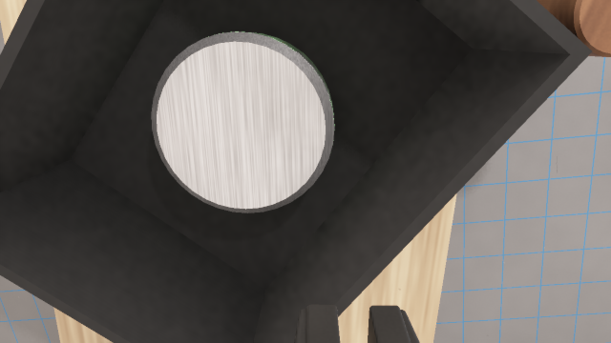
### How far does the camera sit from the surface at (x=200, y=110)? Measure in cm. Leave out the unit.
18.3

### How far does the camera sit from the can near (x=243, y=121)? Measure in cm. Leave out the unit.
18.3

### How far does the camera sit from the surface at (x=196, y=145)? Measure in cm. Leave out the unit.
18.8

### How far does the camera sit from the bin near (x=204, y=260)? Measure in cm. Leave out the unit.
23.5

### How far does the camera sit from the surface at (x=229, y=305)? Measure in cm. Leave out the unit.
21.8

### How far does the camera sit from the surface at (x=28, y=270)? Measure in cm. Leave out the unit.
15.9

### quick q: the surface at (x=541, y=266) farther from cam than the surface at (x=223, y=329)? Write 1 for yes and 0 for no.
1

